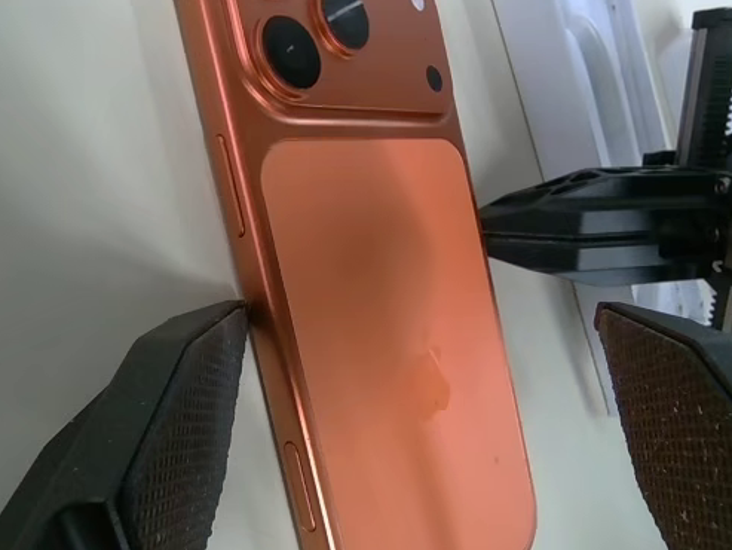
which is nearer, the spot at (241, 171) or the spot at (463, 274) the spot at (241, 171)
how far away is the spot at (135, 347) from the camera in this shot 8.1 cm
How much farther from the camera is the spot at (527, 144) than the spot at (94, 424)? 14.7 cm
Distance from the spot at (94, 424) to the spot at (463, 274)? 9.6 cm
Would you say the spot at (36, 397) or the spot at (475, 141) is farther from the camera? the spot at (475, 141)
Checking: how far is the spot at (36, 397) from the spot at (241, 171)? 4.6 cm
